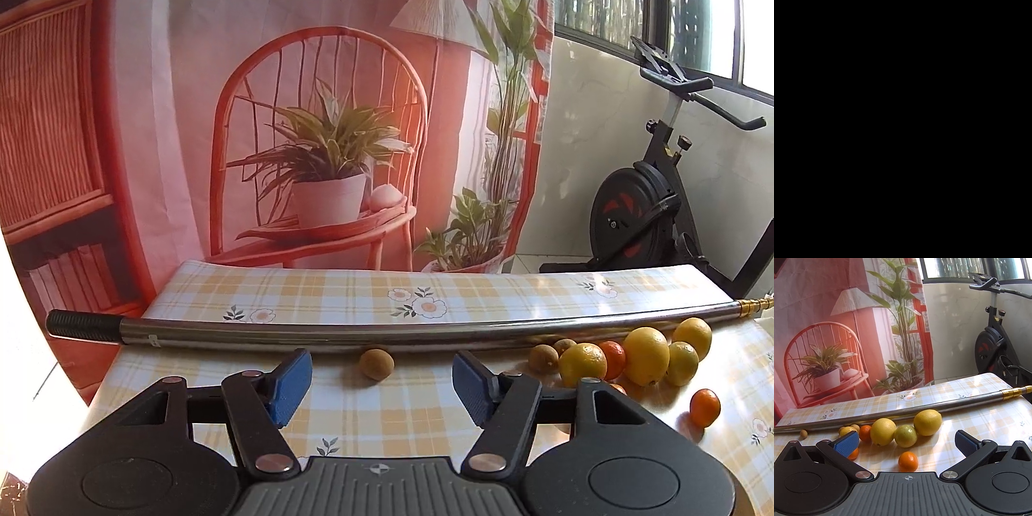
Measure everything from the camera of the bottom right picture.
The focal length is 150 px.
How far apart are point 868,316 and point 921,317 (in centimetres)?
36.3

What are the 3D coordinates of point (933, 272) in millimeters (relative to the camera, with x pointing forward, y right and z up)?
(1120, 293, 1151)

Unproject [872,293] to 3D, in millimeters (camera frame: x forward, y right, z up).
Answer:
(652, -163, 492)

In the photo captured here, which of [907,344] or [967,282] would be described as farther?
[967,282]

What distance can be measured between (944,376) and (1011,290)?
1.065 metres

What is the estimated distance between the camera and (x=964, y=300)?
1130mm

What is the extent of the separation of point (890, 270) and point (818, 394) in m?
0.781

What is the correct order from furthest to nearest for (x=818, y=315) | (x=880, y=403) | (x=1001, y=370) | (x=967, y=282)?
1. (x=967, y=282)
2. (x=1001, y=370)
3. (x=818, y=315)
4. (x=880, y=403)

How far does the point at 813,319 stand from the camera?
535mm

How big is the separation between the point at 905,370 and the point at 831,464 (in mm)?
891

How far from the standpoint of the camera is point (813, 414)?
0.477 meters

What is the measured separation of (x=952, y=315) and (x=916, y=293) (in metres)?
0.554

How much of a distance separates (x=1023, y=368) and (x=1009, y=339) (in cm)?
45.7

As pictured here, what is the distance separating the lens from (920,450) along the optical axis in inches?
10.89

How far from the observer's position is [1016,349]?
0.930m

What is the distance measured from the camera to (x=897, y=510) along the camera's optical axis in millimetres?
36

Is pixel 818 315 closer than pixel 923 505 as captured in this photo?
No

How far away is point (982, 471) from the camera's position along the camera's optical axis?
0.053m

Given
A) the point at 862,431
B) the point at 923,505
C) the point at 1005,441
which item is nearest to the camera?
the point at 923,505

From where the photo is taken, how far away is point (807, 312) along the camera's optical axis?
0.506 m

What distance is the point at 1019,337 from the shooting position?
871 millimetres

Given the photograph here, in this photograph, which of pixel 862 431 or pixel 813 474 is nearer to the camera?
pixel 813 474

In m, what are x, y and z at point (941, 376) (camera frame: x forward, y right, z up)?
(1.467, 0.391, 0.110)
